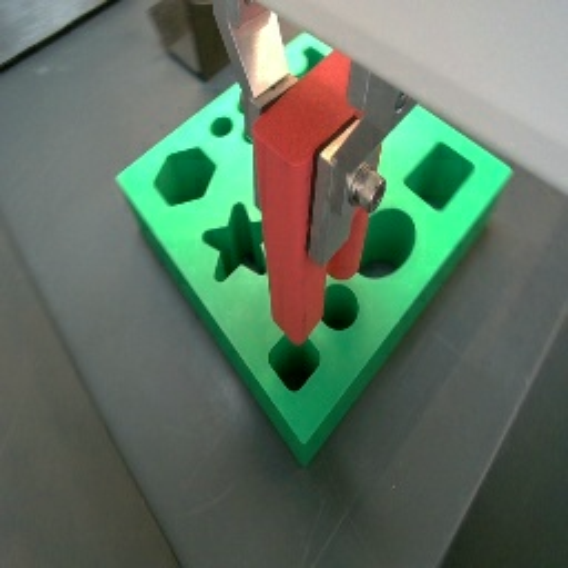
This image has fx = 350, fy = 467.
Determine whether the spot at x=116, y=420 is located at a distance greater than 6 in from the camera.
Yes.

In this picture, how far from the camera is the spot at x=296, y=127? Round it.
12 cm.

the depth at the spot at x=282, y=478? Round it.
24 cm.

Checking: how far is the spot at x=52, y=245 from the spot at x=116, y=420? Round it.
16 cm.

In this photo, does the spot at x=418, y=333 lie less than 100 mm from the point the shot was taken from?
No.

